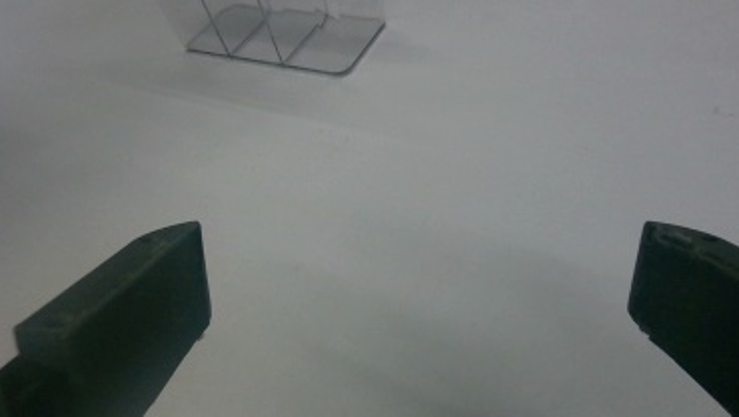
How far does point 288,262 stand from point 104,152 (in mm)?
142

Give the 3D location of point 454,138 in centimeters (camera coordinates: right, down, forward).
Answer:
(4.0, -3.3, 20.4)

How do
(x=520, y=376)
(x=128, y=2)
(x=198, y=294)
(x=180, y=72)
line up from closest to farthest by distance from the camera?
(x=198, y=294) < (x=520, y=376) < (x=180, y=72) < (x=128, y=2)

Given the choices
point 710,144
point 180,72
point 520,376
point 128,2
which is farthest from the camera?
point 128,2

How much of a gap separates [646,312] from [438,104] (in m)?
0.155

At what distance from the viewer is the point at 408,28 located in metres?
0.265

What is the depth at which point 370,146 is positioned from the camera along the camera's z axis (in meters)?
0.210

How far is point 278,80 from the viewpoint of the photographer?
25.6 centimetres

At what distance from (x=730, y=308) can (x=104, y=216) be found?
235 millimetres

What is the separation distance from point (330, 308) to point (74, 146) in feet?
0.635

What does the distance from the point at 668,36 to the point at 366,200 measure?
0.180m

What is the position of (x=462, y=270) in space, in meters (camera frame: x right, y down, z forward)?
(0.035, 0.023, 0.162)

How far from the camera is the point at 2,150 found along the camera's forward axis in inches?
10.26

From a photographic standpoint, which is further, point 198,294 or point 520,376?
point 520,376

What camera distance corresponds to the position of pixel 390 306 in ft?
0.519

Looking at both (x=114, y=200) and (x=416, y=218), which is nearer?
(x=416, y=218)

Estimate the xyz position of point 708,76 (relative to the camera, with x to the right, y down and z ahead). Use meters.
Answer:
(0.158, -0.062, 0.198)

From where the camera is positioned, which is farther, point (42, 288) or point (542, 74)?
point (542, 74)

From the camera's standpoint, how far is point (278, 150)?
0.720 ft

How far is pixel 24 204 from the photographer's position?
0.745 ft

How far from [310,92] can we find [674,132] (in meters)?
0.178

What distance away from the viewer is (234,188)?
0.684ft

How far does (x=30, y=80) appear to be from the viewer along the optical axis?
1.007 feet
